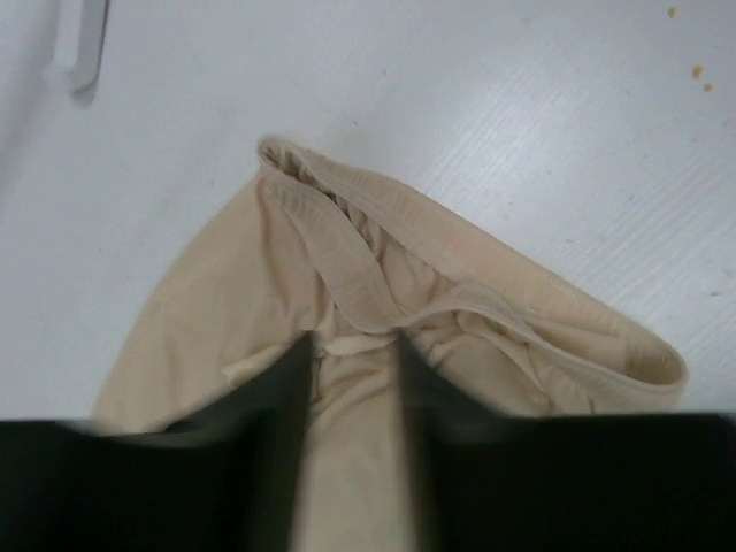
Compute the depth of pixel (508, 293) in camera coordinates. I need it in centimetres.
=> About 27.1 cm from the camera.
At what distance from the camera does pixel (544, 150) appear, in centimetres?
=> Looks like 26.1 cm.
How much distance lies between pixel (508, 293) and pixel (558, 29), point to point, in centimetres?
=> Approximately 15.3 cm.
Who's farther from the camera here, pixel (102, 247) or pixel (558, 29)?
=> Pixel (102, 247) sits farther back.
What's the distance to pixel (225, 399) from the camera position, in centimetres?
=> Estimated at 8.9 cm.
